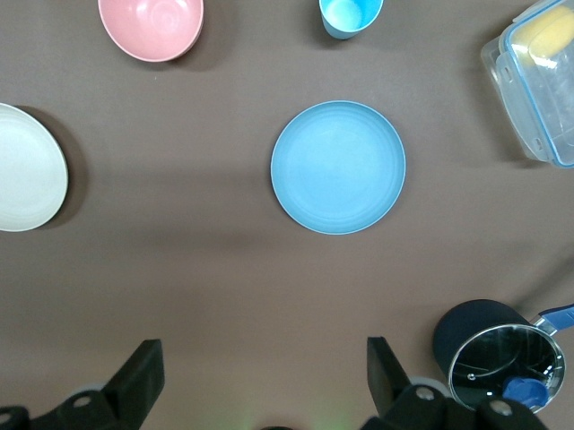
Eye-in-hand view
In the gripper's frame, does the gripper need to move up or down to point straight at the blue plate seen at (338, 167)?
Up
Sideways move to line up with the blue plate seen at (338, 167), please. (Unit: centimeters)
Right: 9.1 cm
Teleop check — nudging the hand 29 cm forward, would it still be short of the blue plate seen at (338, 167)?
Yes
